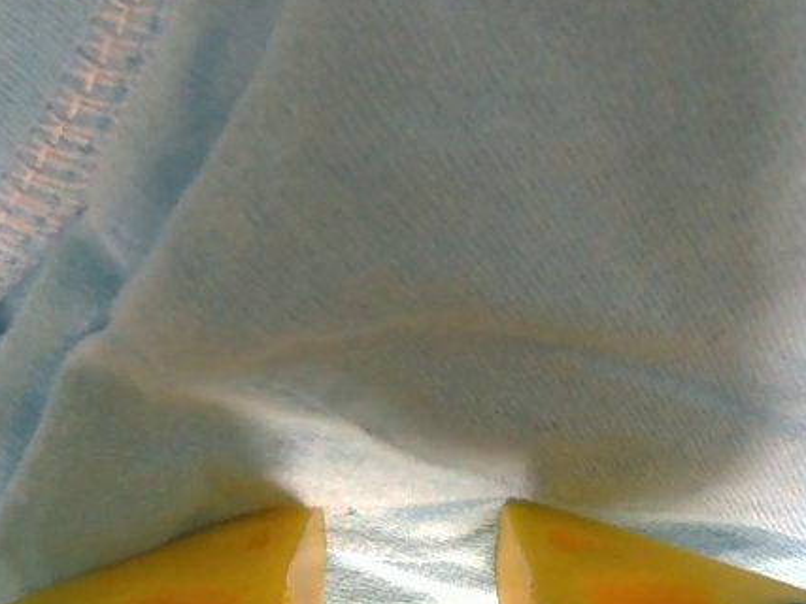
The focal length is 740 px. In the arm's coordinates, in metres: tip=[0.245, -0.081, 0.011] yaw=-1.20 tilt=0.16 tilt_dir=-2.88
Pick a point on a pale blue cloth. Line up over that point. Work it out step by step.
Pale blue cloth: at (544, 157)
Where the gripper would land: (407, 530)
Gap right in the image ≈ 0.011 m
Gap up in the image ≈ 0.054 m
Image right, in the arm's axes = (cos(yaw), sin(yaw)) = (cos(-1.20), sin(-1.20)) = (0.362, -0.932)
Image up, in the arm's axes = (-sin(yaw), cos(yaw)) = (0.932, 0.362)
Move = gap right * image right + gap up * image up = 0.011 * (0.362, -0.932) + 0.054 * (0.932, 0.362) = (0.054, 0.009) m
Target = tip + move = (0.245, -0.081) + (0.054, 0.009) = (0.299, -0.072) m
Length of the move = sqrt(0.054^2 + 0.009^2) = 0.055 m
Lined up before moving (within 0.02 m)? 0.055 >= 0.02, so no
